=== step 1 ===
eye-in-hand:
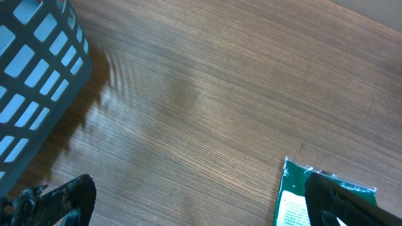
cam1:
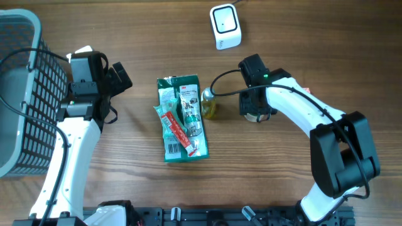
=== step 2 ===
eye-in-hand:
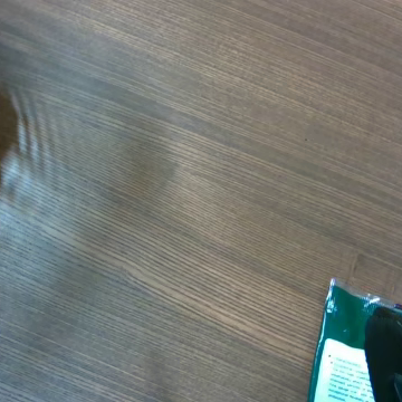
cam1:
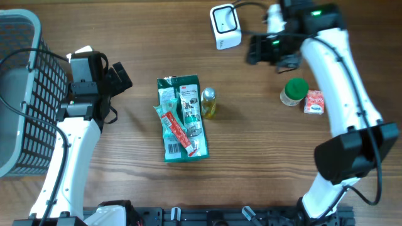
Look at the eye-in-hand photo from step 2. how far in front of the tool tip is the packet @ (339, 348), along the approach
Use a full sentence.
The fingertips would come level with the packet @ (339, 348) after a forward move of 119mm.

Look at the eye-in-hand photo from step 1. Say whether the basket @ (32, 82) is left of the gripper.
Yes.

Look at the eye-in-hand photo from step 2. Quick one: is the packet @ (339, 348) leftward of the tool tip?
No.

